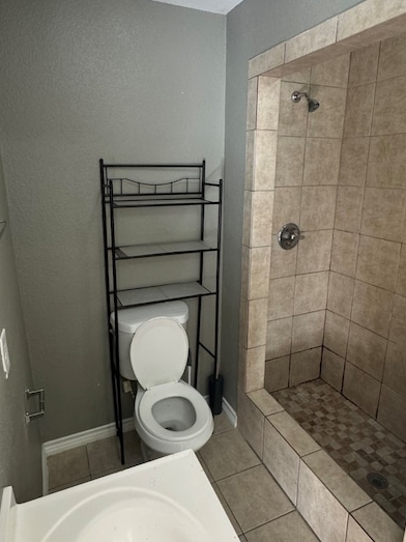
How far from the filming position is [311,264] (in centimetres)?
243

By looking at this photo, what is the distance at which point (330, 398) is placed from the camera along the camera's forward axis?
2.50 m

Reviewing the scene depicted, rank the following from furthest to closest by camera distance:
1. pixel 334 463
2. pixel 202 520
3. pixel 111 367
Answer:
pixel 111 367 > pixel 334 463 > pixel 202 520

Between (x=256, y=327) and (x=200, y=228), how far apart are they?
67 cm

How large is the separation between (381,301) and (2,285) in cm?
201

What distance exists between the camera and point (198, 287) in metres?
2.19

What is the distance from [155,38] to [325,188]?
134 centimetres

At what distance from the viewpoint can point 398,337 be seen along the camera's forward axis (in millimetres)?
2098

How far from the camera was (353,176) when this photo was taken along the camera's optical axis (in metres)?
2.23

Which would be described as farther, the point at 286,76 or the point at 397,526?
the point at 286,76

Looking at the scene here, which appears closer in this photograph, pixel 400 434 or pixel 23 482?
pixel 23 482

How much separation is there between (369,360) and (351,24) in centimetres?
187

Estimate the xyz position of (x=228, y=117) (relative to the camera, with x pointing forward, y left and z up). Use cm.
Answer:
(200, -14, 88)

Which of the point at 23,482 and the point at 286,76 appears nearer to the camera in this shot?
the point at 23,482

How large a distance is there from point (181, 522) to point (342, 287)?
5.85 feet

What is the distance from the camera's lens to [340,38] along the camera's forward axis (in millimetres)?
1252

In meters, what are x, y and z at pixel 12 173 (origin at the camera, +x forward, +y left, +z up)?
(1.68, 0.90, 0.47)

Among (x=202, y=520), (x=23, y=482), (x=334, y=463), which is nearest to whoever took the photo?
(x=202, y=520)

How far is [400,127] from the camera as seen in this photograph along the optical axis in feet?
6.33

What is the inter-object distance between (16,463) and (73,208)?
1.14m

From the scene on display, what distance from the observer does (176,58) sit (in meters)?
1.85

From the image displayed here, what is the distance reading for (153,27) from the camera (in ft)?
5.76

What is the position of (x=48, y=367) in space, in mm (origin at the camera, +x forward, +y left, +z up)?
(1996, 853, -521)
